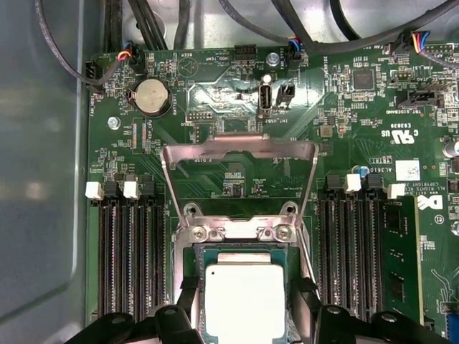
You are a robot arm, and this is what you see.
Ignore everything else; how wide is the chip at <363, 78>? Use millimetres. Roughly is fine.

12

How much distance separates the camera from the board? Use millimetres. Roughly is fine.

163

